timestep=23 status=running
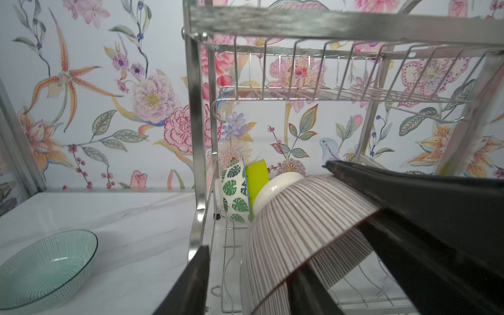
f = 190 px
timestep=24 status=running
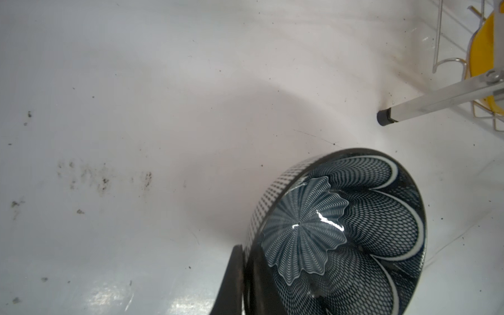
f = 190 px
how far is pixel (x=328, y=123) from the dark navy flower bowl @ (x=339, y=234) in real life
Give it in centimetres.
9.2cm
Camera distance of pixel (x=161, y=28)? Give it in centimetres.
13.4cm
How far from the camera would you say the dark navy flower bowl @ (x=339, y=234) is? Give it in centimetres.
14.3cm
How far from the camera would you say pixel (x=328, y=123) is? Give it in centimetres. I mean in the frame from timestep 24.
17.9cm
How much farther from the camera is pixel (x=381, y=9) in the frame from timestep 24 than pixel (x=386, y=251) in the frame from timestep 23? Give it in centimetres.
14.4cm
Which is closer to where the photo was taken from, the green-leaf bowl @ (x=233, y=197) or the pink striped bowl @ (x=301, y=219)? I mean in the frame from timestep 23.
the pink striped bowl
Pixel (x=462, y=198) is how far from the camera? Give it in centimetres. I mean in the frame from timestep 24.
24.1cm
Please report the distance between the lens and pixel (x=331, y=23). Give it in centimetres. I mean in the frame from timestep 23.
10.4cm
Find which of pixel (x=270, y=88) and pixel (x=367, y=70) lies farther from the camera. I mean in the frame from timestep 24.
pixel (x=367, y=70)
